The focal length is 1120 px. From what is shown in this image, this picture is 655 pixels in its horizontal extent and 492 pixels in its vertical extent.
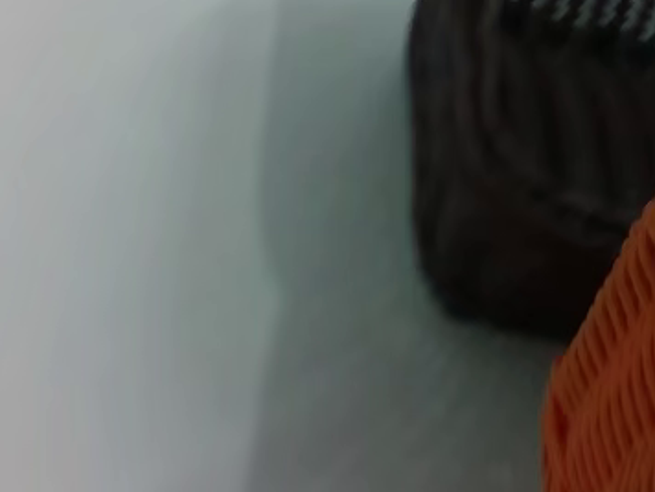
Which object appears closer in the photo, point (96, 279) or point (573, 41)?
point (96, 279)

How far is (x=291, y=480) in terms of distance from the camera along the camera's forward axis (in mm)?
331

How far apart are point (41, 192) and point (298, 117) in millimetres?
101

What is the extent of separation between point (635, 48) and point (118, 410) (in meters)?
0.29

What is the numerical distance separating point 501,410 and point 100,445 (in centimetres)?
12.7

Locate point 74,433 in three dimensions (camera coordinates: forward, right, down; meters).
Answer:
(0.323, -0.071, 0.053)

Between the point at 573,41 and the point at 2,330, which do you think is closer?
the point at 2,330

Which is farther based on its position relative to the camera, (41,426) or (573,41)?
(573,41)

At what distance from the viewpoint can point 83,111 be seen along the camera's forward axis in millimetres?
394

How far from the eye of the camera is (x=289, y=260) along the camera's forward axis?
1.242 feet

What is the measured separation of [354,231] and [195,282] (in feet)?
0.20

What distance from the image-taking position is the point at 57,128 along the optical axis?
38.6cm

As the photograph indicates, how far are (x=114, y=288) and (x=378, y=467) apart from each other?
0.324ft

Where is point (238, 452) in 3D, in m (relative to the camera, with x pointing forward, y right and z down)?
(0.332, -0.026, 0.061)

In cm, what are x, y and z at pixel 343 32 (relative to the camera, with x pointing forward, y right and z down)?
(45.5, 0.6, -8.7)

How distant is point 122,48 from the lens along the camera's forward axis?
41.7 cm

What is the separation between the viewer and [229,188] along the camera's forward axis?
0.39 metres

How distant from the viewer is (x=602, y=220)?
0.31 meters

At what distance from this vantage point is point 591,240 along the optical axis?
31.1cm

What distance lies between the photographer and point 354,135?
42.2 centimetres

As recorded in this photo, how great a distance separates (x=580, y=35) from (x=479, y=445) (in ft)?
0.71
